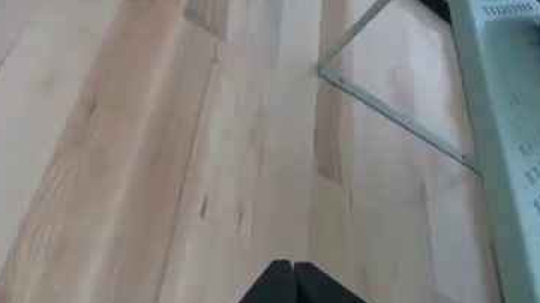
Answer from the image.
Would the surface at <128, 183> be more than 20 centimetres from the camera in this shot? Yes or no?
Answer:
Yes
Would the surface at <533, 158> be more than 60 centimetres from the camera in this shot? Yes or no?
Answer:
No
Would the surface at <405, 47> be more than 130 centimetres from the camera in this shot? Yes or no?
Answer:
No
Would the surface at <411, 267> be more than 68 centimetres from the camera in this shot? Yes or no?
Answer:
No
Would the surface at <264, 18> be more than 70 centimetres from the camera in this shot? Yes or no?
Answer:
No
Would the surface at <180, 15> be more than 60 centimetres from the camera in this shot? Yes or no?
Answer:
No
